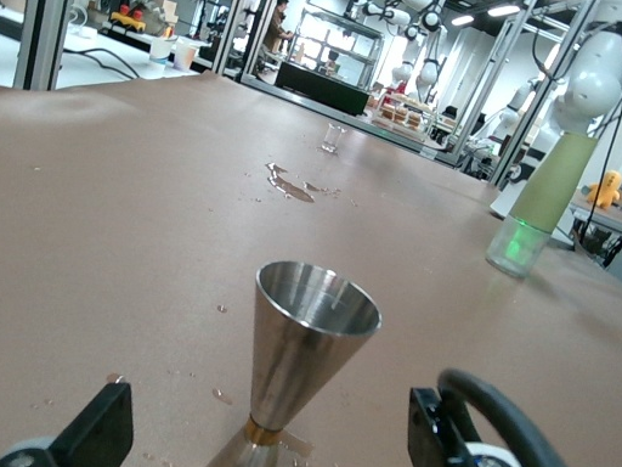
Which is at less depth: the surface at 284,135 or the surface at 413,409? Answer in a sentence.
Between the surface at 284,135 and the surface at 413,409, the lens is nearest to the surface at 413,409.

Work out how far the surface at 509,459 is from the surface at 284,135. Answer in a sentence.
The Euclidean distance from the surface at 509,459 to the surface at 284,135 measures 108.8 centimetres.

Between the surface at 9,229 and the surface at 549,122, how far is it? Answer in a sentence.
The surface at 549,122 and the surface at 9,229 sit about 122.5 centimetres from each other.

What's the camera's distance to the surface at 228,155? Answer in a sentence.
The photo places the surface at 228,155 at a depth of 78.0 centimetres.

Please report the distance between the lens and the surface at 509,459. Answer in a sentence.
The z-distance from the camera to the surface at 509,459 is 10.8 centimetres.

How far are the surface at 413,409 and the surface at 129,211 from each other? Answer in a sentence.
The surface at 413,409 and the surface at 129,211 sit about 37.9 centimetres from each other.

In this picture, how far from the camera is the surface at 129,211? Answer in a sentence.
The z-distance from the camera to the surface at 129,211 is 45.2 centimetres.

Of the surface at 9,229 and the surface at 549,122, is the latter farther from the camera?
yes

